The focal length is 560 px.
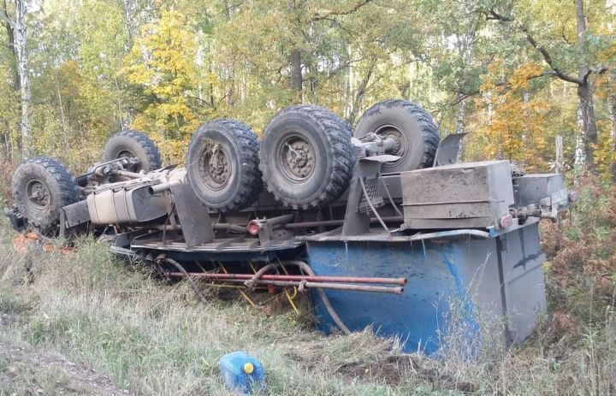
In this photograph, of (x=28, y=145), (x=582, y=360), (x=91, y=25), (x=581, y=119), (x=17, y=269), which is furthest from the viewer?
(x=91, y=25)

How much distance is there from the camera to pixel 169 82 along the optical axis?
15750 mm

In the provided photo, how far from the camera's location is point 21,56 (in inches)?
588

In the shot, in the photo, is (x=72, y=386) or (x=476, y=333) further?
(x=476, y=333)

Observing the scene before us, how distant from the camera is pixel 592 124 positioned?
1033cm

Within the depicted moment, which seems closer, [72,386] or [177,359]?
[72,386]

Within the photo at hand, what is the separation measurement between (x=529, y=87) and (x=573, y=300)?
763 centimetres

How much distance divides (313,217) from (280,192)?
0.60 metres

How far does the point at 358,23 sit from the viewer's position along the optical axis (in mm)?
13305

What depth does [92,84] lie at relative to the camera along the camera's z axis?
19.3 metres

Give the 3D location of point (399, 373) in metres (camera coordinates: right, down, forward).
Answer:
(0.67, 1.27, 4.05)

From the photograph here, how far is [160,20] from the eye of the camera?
15523 mm

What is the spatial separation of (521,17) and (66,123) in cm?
1328

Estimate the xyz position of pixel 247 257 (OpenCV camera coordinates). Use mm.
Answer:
(-600, 596, 5570)

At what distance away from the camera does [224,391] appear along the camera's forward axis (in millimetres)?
3260

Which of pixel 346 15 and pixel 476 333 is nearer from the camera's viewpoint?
pixel 476 333

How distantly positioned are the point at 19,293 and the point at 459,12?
9170 millimetres

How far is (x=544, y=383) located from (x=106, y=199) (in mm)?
4956

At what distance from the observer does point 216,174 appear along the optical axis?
5691mm

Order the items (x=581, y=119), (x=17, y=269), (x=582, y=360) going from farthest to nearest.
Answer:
(x=581, y=119)
(x=17, y=269)
(x=582, y=360)

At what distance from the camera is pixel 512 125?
34.3 feet

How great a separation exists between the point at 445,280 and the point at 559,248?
9.76 feet

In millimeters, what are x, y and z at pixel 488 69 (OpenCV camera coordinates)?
(3503, -2484, 10836)
